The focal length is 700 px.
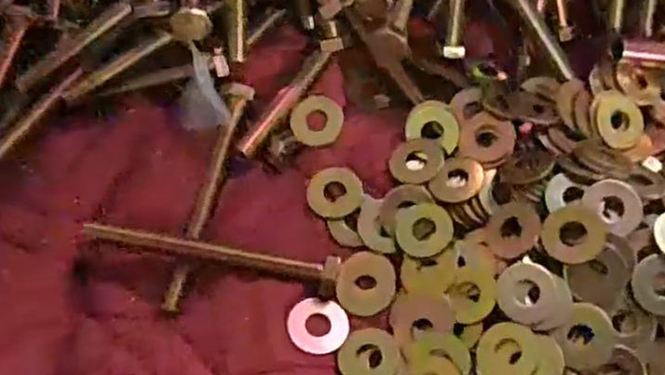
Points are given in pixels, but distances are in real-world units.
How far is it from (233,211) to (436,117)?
10.1 centimetres

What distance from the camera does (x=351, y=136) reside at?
325mm

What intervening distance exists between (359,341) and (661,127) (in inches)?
6.87

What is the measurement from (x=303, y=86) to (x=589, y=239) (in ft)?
0.48

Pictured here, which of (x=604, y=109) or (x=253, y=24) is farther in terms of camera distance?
(x=253, y=24)

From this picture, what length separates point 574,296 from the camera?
271 mm

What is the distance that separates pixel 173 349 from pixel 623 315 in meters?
0.18

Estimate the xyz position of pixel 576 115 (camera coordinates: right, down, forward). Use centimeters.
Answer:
(10.9, -3.2, 30.6)

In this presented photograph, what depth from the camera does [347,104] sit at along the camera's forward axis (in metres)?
0.33

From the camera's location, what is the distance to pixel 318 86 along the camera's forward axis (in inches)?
13.21

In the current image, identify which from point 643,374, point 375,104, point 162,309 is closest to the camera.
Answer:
point 643,374

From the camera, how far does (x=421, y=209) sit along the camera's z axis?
0.987 ft

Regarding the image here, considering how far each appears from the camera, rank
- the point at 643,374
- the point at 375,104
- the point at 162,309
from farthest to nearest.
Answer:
the point at 375,104, the point at 162,309, the point at 643,374

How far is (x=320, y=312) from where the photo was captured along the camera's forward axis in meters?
0.29

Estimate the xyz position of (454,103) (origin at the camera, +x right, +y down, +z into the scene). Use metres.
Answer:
(0.057, -0.039, 0.322)

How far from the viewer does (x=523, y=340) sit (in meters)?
0.27

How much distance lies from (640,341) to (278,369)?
0.474ft

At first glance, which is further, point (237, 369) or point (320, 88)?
point (320, 88)

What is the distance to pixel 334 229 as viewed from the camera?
307 millimetres

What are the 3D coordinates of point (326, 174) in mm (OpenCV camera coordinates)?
(-2, -5, 312)

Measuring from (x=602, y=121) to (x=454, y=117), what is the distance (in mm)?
66

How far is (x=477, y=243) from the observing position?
11.43 inches

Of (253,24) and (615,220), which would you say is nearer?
(615,220)
